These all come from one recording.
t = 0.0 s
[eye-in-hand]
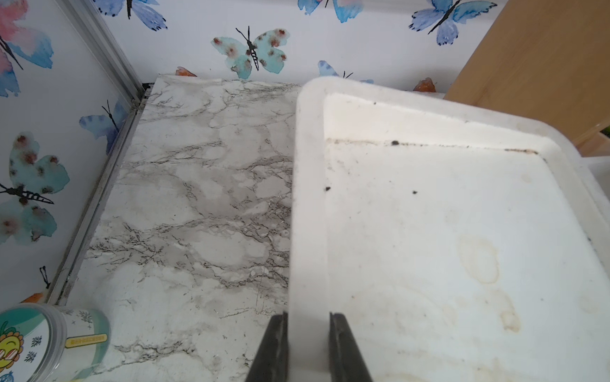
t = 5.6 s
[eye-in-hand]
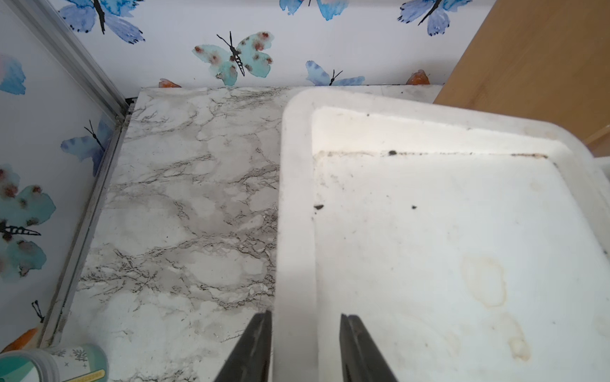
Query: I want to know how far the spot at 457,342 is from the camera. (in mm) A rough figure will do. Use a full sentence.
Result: Along the camera's viewing axis, the spot at 457,342 is 107mm out.
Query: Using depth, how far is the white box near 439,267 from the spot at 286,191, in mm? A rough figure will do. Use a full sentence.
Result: The segment joining the white box near 439,267 and the spot at 286,191 has a length of 86mm.
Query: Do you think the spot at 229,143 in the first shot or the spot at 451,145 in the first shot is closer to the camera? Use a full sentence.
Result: Between the spot at 229,143 in the first shot and the spot at 451,145 in the first shot, the one closer to the camera is the spot at 451,145 in the first shot.
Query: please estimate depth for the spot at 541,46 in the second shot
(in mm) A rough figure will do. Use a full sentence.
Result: The picture puts the spot at 541,46 in the second shot at a depth of 190mm.
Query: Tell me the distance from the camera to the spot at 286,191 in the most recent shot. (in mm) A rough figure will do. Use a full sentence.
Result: The distance from the camera to the spot at 286,191 in the most recent shot is 103mm.
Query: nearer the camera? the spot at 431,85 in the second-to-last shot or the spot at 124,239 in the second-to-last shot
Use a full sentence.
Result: For the spot at 431,85 in the second-to-last shot versus the spot at 124,239 in the second-to-last shot, closer to the camera is the spot at 124,239 in the second-to-last shot.
